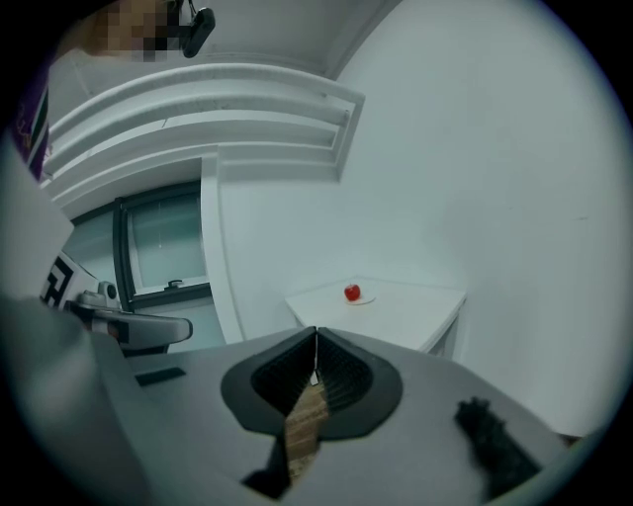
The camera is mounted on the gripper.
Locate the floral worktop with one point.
I don't see any floral worktop in this image.

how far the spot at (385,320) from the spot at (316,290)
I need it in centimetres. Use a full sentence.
The distance of the spot at (385,320) from the spot at (316,290) is about 60.6 cm.

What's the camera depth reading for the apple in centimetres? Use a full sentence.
From where the picture was taken, the apple is about 69.5 cm away.

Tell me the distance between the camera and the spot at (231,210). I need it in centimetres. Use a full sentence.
The estimated depth of the spot at (231,210) from the camera is 85.0 cm.

